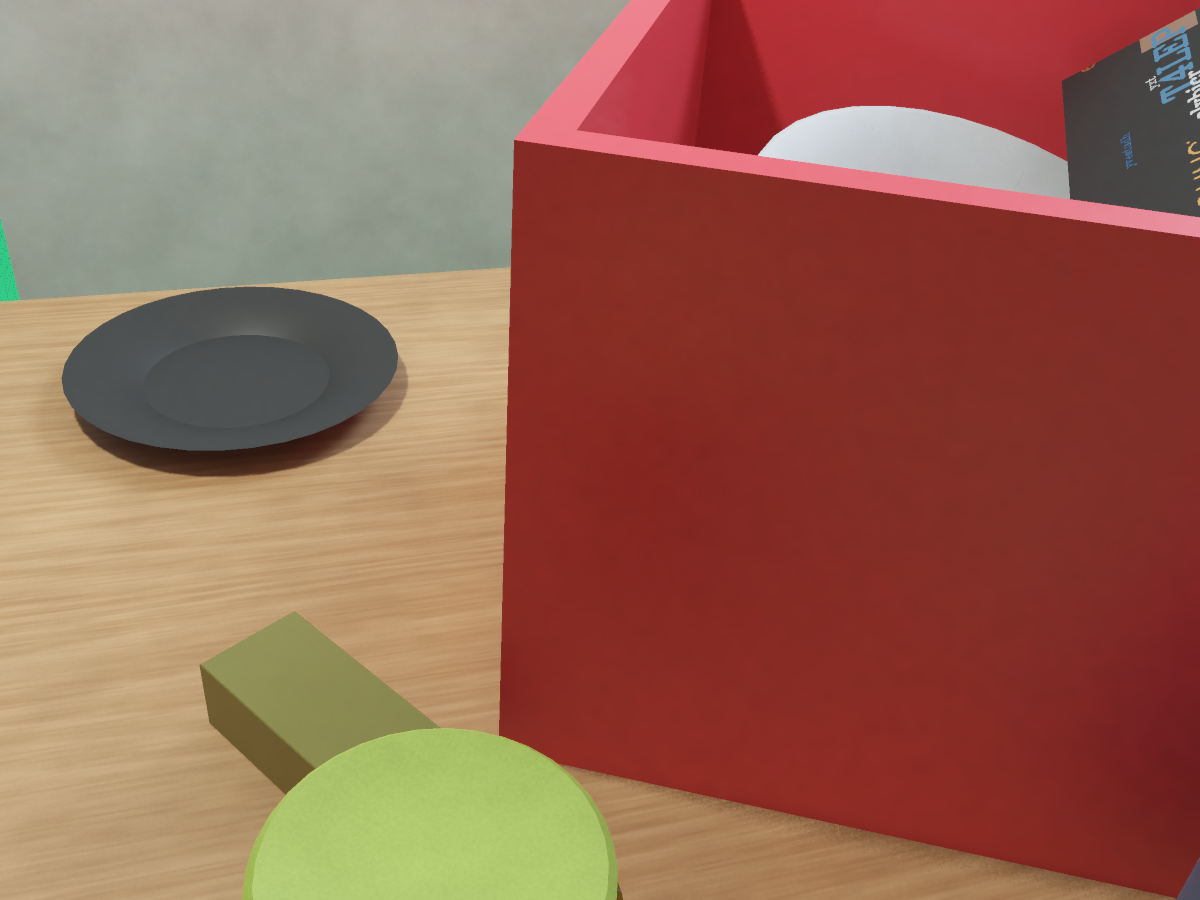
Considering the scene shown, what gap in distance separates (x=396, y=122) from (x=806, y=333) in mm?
639

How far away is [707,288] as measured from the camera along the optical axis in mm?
301

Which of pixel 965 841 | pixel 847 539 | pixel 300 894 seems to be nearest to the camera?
pixel 300 894

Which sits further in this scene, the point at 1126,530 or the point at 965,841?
the point at 965,841

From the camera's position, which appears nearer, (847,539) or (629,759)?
(847,539)

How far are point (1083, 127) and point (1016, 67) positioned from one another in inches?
2.77

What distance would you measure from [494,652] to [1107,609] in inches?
8.78

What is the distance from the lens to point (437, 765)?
0.257 meters

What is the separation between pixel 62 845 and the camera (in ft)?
1.218

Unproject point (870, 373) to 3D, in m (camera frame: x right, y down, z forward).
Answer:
(0.069, -0.020, 0.304)

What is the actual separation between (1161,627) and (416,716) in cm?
22.6

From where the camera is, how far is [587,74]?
338mm

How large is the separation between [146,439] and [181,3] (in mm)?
395

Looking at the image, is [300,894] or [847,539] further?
[847,539]

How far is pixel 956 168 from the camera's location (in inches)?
19.48

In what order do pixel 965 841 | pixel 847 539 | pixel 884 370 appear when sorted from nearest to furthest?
pixel 884 370
pixel 847 539
pixel 965 841

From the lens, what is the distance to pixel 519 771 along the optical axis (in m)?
0.257

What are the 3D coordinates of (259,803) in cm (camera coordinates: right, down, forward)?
(-11.2, 11.6, 38.9)

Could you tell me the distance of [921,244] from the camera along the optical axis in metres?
0.282

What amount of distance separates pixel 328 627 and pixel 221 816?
0.092 m

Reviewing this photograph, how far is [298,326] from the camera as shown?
2.084ft

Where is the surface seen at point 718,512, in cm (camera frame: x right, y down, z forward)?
(3.4, 1.8, 33.8)

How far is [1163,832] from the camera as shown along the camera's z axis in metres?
0.368
